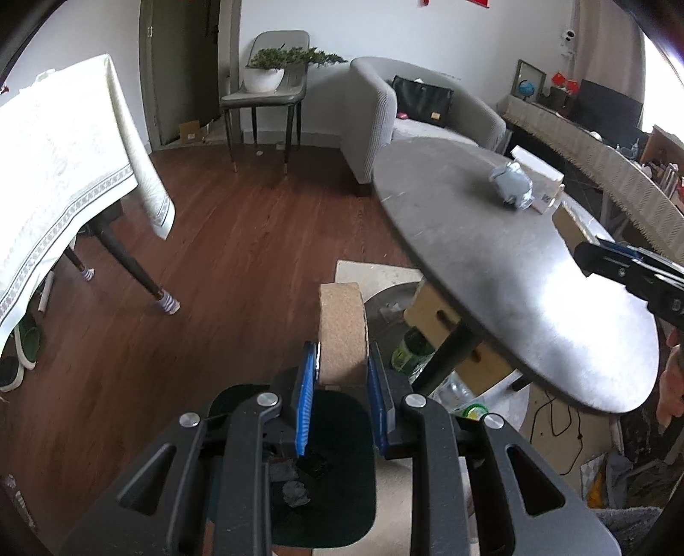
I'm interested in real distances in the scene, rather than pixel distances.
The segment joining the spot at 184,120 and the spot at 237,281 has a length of 1.99 m.
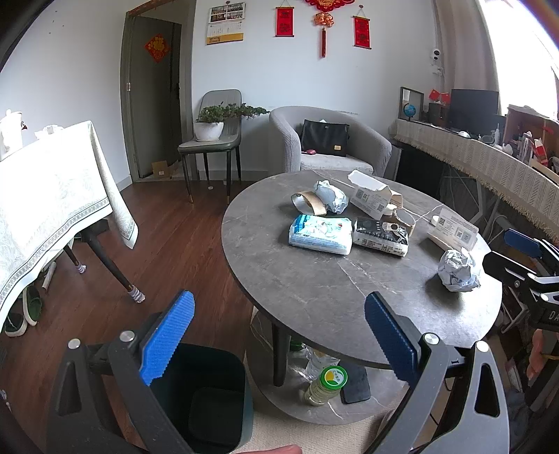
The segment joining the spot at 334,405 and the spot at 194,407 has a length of 0.38 m.
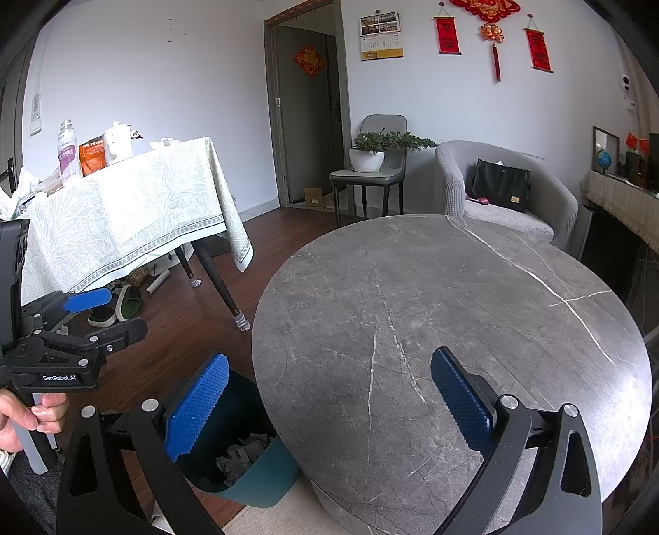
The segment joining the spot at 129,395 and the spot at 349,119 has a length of 2.11 m.
